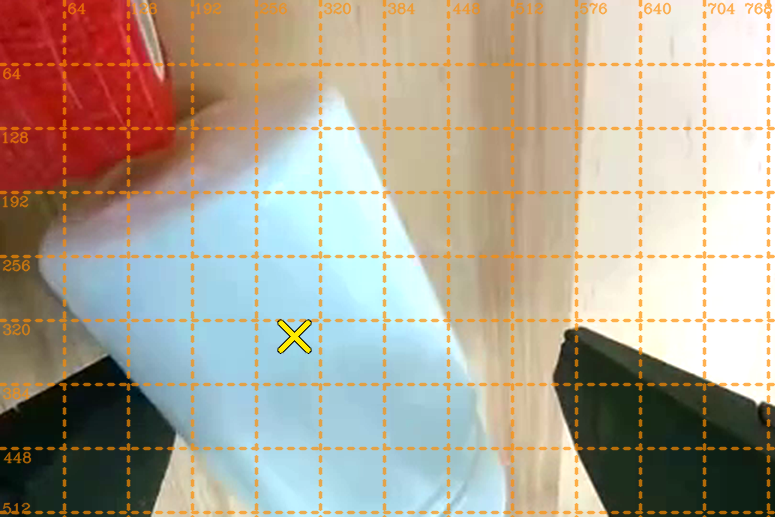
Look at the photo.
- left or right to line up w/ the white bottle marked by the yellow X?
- left
